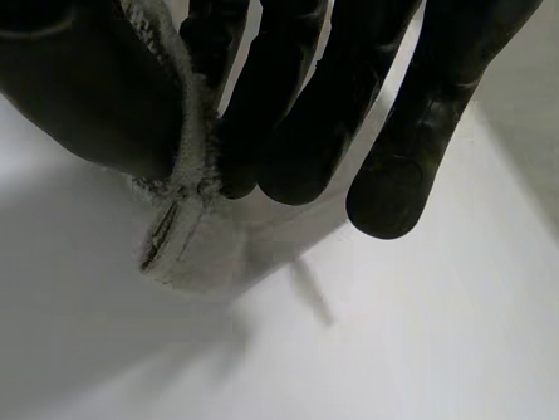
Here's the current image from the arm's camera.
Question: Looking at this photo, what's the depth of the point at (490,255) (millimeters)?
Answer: 524 millimeters.

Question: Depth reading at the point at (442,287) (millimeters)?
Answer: It's roughly 443 millimeters from the lens.

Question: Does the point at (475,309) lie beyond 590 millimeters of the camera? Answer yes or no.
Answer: no

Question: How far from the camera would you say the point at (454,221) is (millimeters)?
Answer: Depth: 502 millimeters.

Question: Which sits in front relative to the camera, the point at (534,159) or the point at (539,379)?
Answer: It's the point at (539,379).

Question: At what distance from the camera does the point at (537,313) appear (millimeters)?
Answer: 535 millimeters from the camera.

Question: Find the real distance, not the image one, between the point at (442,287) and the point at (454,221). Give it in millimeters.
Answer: Somewhere around 85 millimeters.

